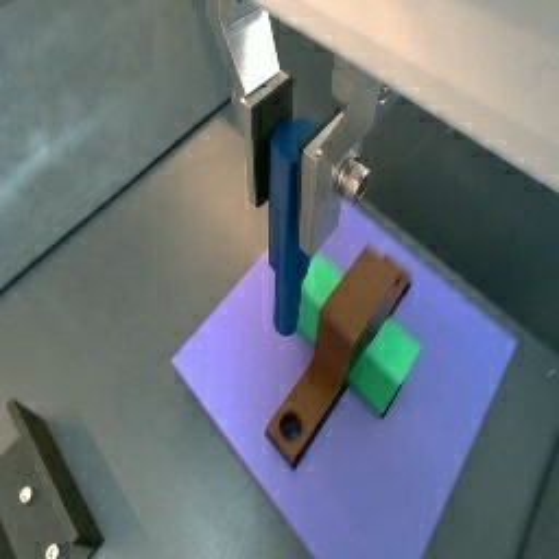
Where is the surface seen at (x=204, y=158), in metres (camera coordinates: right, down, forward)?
(-0.102, -0.134, 0.502)

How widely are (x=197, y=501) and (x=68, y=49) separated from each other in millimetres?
448

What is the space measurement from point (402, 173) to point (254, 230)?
19.2cm

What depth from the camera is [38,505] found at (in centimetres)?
30.9

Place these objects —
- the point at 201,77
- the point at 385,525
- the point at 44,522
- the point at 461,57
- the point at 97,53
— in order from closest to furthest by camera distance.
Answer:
the point at 461,57 → the point at 385,525 → the point at 44,522 → the point at 97,53 → the point at 201,77

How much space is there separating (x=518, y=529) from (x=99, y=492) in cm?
38.4

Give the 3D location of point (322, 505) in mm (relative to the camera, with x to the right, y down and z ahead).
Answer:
(38, 132, 264)

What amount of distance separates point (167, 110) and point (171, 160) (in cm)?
5.7

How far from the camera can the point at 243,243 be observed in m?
0.437

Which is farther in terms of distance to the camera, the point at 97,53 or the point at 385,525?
the point at 97,53

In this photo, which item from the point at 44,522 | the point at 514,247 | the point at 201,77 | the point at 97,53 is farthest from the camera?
the point at 201,77

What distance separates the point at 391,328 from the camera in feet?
0.867

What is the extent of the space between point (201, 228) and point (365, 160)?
0.224 metres

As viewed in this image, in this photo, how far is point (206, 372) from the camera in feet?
1.017

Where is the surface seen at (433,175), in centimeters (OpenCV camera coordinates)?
(18.5, -9.0, 39.1)

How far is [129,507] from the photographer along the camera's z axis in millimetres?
314

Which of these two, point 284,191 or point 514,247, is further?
point 514,247

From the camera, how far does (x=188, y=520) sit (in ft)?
1.013

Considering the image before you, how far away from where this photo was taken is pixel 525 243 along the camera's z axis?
13.82 inches

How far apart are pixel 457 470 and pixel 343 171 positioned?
25.2cm

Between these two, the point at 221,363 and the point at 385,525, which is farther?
the point at 221,363

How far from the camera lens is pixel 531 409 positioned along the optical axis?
0.344m

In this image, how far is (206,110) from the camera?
533 millimetres
